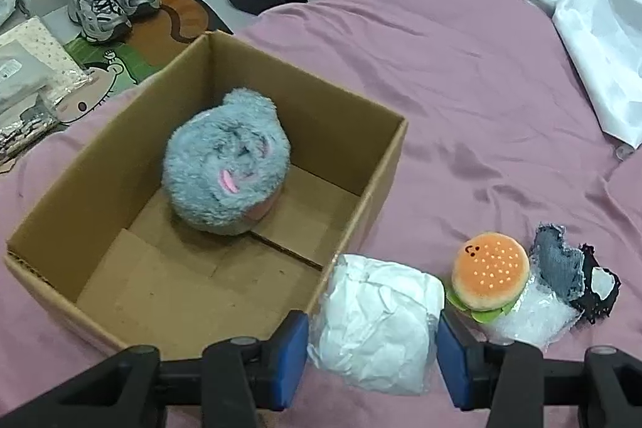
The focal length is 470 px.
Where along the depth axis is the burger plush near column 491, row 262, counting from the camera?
It's about 284 mm away.

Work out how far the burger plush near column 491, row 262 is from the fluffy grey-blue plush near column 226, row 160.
My estimate is 172 mm.

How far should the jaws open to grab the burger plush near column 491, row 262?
Probably around 46 mm.

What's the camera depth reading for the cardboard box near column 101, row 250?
The camera is 265 mm from the cardboard box near column 101, row 250.

